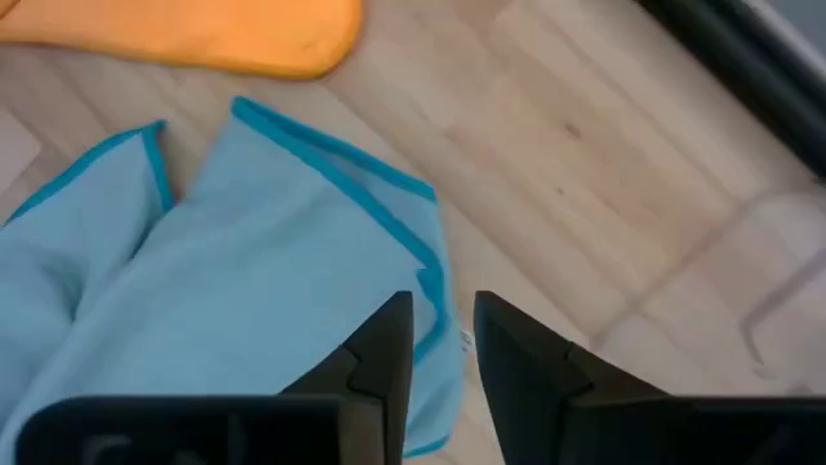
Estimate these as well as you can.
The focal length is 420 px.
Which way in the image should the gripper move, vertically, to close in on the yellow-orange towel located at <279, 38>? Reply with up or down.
up

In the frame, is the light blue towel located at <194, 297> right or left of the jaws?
left

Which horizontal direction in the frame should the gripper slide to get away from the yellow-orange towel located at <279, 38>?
right

